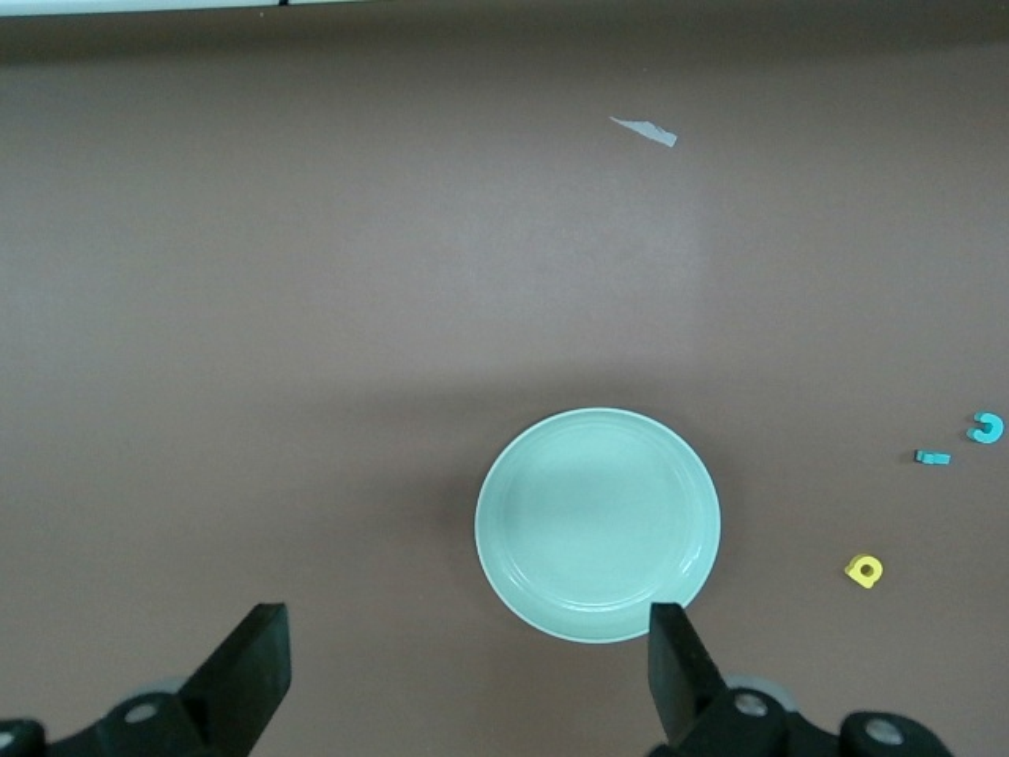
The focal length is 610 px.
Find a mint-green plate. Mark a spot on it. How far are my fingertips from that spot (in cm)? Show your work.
Where the fingertips would meet: at (471, 616), depth ~ 16.4 cm
Mint-green plate: at (601, 524), depth ~ 51.3 cm
Ahead = object depth - fingertip depth = 51.3 - 16.4 = 34.9 cm
Right of the fingertips ~ 8.8 cm
Down from the fingertips ~ 5.4 cm
Straight-line distance = sqrt(ahead**2 + right**2 + down**2) = sqrt(34.9**2 + 8.8**2 + 5.4**2) = 36.4 cm
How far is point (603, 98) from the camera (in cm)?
47.9
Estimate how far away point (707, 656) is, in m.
0.12
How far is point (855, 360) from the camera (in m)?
0.49
